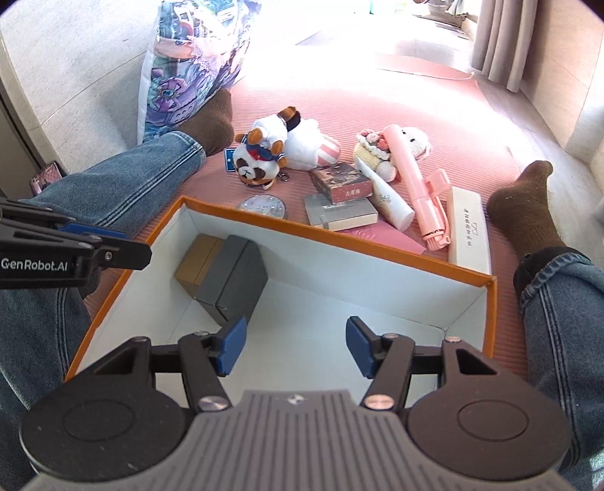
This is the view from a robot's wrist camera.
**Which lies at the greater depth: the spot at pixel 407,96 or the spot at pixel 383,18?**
the spot at pixel 383,18

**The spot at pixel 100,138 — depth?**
38.3 centimetres

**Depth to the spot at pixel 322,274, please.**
26.7 centimetres

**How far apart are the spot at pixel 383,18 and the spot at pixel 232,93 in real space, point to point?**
188.5 centimetres

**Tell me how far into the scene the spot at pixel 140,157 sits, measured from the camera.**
34.8 centimetres

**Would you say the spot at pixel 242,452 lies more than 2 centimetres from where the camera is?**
yes

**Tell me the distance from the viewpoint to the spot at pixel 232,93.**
65.9 centimetres

